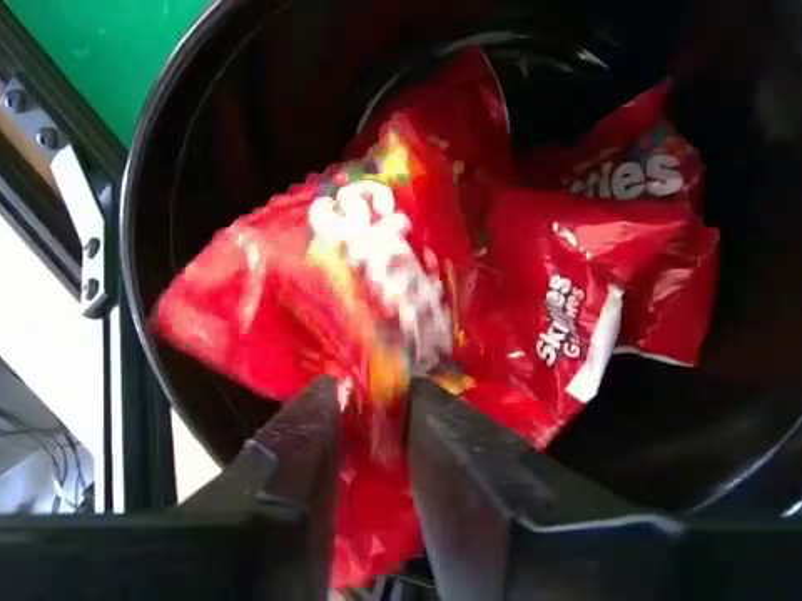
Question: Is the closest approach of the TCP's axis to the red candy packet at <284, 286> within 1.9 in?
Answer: Yes

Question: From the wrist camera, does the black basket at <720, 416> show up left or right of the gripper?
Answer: Right

